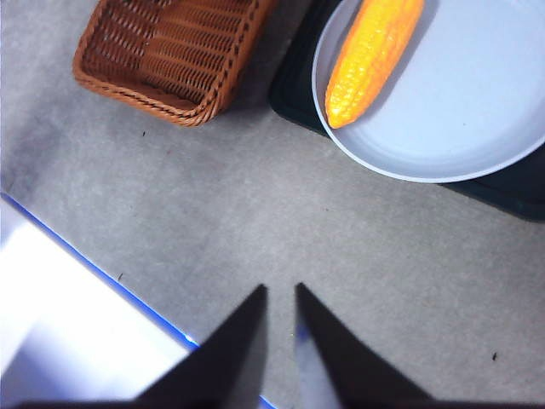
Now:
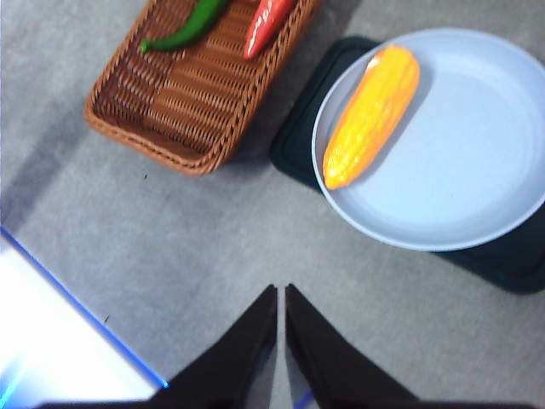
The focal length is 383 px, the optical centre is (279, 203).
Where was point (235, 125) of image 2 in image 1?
[229, 68]
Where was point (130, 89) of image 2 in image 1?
[118, 42]
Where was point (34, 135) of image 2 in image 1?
[28, 102]
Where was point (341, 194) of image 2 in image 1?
[346, 133]
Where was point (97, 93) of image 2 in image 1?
[83, 49]
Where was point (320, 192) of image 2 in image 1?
[324, 134]
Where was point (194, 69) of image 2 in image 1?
[182, 14]
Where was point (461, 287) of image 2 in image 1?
[476, 219]
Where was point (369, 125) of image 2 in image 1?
[372, 54]
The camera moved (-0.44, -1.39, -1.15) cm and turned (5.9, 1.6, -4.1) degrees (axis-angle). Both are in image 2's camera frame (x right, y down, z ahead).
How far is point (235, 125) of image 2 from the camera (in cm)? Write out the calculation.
In image 1: (229, 68)
Lens distortion: small
Corrected for the turn = (229, 68) rotated by (-5.9, -1.6, 4.1) degrees = (228, 107)
Parallax in y = 107 - 125 = -18 px
Pixels from centre = 107 - 203 = -96 px
Depth = (focal length · move down - pixels from centre · move ahead) / parallax = (383 · (-1.39) - (-96) · (-1.15)) / (-18) = (-532.37 - 110.4) / (-18) = -642.77 / (-18) = 35.7 cm
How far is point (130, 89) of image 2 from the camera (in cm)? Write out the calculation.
In image 1: (118, 42)
Lens distortion: small
Corrected for the turn = (118, 42) rotated by (-5.9, -1.6, 4.1) degrees = (122, 74)
Parallax in y = 74 - 89 = -15 px
Pixels from centre = 74 - 203 = -129 px
Depth = (focal length · move down - pixels from centre · move ahead) / parallax = (383 · (-1.39) - (-129) · (-1.15)) / (-15) = (-532.37 - 148.35) / (-15) = -680.72 / (-15) = 45.4 cm
